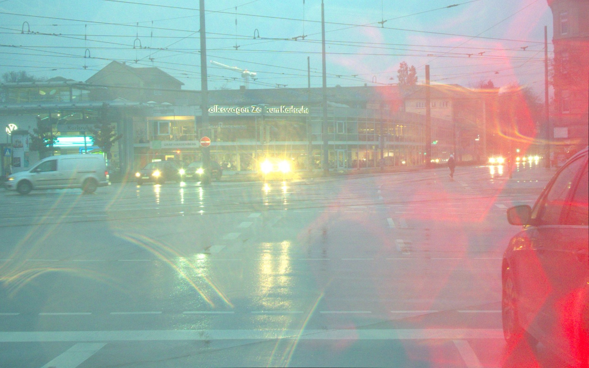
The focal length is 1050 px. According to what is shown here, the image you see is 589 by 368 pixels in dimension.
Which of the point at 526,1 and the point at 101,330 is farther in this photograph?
the point at 526,1

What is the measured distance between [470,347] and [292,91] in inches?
2052

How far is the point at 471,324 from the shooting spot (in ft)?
33.0

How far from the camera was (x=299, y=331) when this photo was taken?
955cm

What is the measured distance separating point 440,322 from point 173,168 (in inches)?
2008

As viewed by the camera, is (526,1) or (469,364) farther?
(526,1)

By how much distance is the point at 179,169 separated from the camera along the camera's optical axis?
60.3m

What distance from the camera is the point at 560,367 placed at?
5174mm

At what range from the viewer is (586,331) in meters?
5.09

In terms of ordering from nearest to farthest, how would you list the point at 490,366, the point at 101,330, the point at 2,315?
the point at 490,366
the point at 101,330
the point at 2,315

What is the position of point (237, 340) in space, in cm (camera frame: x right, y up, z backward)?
(-47, -136, -902)

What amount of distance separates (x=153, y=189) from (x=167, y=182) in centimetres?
86

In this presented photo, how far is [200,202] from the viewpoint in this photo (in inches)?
2384

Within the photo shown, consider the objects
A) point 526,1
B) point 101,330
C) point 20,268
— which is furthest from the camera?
point 20,268

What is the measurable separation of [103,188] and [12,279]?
3600cm

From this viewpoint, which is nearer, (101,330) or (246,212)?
(101,330)

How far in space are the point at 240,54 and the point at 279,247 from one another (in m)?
11.2

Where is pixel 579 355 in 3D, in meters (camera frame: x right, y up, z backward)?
(1.37, -0.83, -5.01)

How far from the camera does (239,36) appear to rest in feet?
198

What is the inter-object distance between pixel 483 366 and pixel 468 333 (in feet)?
5.21

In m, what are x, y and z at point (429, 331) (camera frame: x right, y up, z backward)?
(1.27, -1.39, -9.73)

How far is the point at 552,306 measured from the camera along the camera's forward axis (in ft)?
16.8

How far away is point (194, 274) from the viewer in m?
60.4
